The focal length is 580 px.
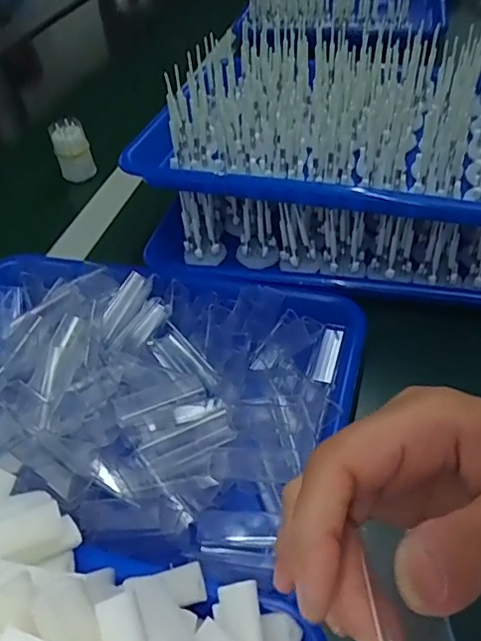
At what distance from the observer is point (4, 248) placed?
7.255ft

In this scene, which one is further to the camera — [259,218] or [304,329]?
[259,218]

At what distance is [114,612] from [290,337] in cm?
23.6

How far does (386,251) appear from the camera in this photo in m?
0.495

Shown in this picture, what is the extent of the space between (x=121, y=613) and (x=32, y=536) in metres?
0.074

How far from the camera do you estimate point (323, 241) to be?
516 mm

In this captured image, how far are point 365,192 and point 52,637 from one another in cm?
34.1

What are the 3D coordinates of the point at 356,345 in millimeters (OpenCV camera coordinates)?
(84, 18, 425)

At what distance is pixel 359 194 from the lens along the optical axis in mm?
422

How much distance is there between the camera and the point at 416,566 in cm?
15.1

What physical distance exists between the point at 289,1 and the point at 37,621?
3.294 feet

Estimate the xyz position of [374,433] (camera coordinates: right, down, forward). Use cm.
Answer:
(4.1, 3.4, 17.8)

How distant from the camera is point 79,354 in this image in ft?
1.298

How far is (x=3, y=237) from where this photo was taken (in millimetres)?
2203

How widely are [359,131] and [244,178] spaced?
12.5cm

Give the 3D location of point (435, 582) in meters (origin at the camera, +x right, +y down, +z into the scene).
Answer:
(0.050, 0.067, 0.150)

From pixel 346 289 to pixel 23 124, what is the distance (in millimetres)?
1889

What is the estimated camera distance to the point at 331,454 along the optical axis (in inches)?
6.83

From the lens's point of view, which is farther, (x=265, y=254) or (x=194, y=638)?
(x=265, y=254)

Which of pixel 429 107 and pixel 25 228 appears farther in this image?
pixel 25 228

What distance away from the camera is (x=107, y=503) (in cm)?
34.3

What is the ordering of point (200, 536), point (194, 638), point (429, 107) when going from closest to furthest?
1. point (194, 638)
2. point (200, 536)
3. point (429, 107)

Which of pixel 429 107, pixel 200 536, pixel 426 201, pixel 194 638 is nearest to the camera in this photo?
pixel 194 638
